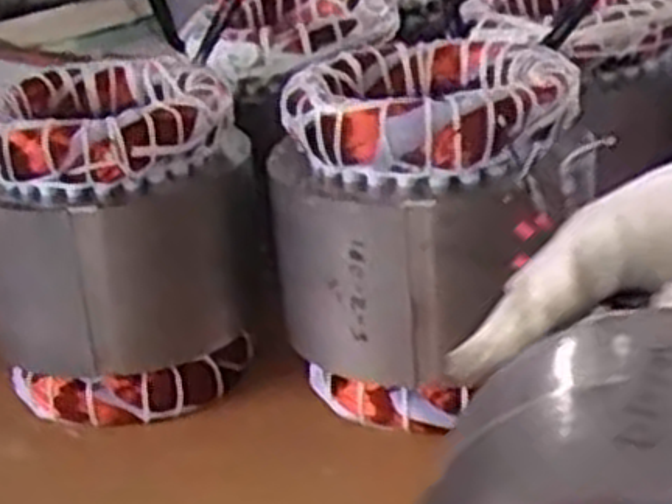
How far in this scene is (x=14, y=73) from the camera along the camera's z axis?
2194 mm

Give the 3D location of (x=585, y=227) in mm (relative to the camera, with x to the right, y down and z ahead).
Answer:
(72, -7, 333)

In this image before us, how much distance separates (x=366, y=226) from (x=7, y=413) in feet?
0.76

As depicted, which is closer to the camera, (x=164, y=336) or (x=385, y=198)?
(x=385, y=198)

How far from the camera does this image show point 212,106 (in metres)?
0.55

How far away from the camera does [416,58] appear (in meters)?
0.58

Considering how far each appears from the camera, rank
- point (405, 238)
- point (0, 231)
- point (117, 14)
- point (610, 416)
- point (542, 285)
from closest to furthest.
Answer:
point (610, 416) < point (542, 285) < point (405, 238) < point (0, 231) < point (117, 14)

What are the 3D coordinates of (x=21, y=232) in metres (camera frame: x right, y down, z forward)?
(-0.153, -0.010, 0.535)

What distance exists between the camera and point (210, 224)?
1.832 ft

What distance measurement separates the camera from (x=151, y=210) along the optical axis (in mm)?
535

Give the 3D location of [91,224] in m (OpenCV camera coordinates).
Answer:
(-0.115, -0.013, 0.518)

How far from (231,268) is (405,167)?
12.5 centimetres

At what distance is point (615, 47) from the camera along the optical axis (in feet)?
1.97

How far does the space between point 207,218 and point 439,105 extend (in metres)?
0.14

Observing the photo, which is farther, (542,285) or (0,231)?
(0,231)

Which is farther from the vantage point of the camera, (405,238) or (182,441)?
(182,441)

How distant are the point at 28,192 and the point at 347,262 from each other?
163 mm

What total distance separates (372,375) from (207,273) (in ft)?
0.33

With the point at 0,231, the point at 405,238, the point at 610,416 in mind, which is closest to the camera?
the point at 610,416

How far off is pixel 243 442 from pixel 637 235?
0.28 meters

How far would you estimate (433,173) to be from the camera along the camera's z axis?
0.49 metres

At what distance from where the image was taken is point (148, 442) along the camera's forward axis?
1.834 feet

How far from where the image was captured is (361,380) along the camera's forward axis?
53.5cm
